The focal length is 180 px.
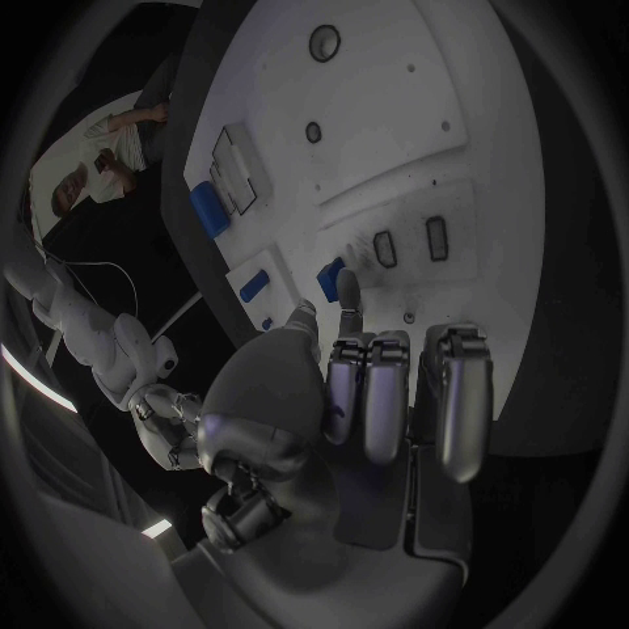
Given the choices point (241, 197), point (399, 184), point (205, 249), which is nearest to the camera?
point (399, 184)

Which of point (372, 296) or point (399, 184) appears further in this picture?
point (372, 296)

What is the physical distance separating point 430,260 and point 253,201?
0.485 ft

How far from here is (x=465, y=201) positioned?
7.0 centimetres

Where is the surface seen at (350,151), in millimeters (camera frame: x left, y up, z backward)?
(-21, 82, -93)

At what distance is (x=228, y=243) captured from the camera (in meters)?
0.237

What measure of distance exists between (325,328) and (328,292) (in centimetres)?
8.3

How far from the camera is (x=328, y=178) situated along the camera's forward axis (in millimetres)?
110

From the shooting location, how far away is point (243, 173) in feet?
0.436

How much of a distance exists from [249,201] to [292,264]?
69 millimetres

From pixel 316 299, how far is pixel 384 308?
7.5 centimetres

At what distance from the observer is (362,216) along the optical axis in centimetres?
11.3

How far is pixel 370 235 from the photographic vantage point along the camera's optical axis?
0.382ft

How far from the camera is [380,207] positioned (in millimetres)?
103

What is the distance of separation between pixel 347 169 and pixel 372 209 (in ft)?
0.088

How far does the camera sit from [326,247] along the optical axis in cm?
14.3

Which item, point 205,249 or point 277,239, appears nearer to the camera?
point 277,239

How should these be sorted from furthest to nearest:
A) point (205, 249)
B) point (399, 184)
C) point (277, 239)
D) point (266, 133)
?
point (205, 249), point (277, 239), point (266, 133), point (399, 184)

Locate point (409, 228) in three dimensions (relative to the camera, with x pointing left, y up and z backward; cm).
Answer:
(-5.8, 4.4, -9.9)

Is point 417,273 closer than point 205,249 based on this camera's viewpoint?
Yes

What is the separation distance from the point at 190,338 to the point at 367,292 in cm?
96.4

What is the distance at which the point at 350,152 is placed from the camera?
9.3 centimetres

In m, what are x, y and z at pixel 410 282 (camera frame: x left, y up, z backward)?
(-0.067, 0.019, -0.117)
